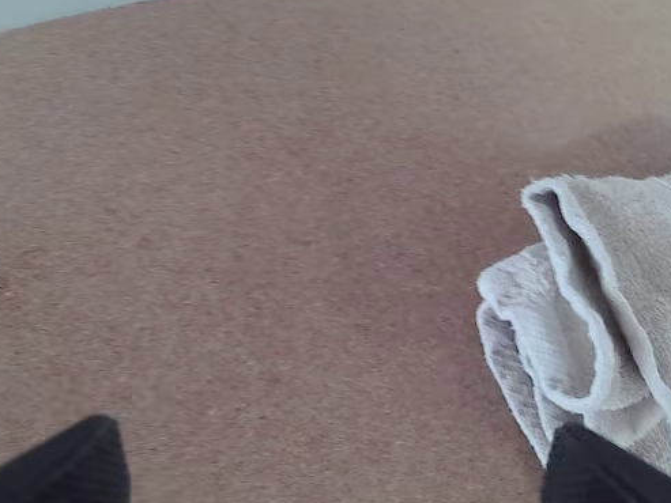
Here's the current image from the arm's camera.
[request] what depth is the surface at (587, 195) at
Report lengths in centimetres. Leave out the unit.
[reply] 26
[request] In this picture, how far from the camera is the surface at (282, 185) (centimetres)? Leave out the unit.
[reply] 30
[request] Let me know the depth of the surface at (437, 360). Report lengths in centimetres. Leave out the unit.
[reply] 29
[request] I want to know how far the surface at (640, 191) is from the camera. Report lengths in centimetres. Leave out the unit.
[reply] 27
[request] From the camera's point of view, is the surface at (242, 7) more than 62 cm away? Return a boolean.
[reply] false
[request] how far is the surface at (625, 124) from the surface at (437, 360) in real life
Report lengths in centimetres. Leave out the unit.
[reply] 18
